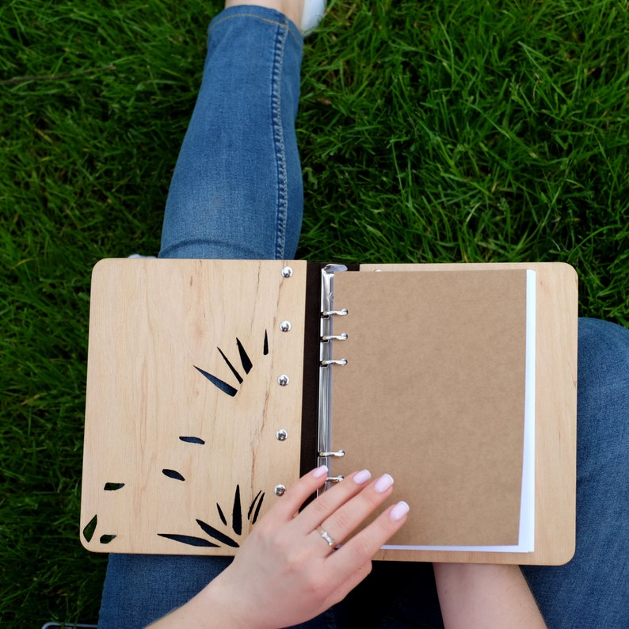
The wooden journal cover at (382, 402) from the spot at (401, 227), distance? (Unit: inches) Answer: I get 12.0 in.
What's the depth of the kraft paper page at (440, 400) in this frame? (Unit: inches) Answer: About 27.2 in from the camera.
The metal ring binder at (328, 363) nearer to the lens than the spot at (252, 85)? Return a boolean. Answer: true
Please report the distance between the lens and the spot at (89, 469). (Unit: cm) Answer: 72.7 cm or so.
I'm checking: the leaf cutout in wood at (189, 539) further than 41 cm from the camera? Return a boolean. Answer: true
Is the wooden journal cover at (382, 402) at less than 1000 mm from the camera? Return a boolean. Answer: true
